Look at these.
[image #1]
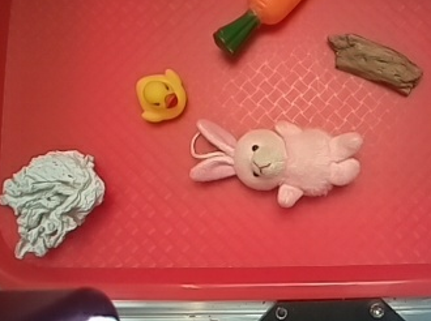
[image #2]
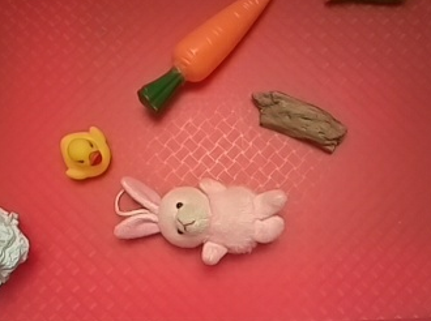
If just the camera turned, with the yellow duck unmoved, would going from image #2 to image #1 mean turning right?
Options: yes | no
no
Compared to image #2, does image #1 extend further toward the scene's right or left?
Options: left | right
left
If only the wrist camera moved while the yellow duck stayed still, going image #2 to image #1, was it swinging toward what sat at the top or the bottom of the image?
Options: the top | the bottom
the bottom
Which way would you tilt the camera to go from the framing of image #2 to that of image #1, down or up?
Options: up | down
down
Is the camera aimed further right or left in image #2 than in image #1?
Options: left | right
right
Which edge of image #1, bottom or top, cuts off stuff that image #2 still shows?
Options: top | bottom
top
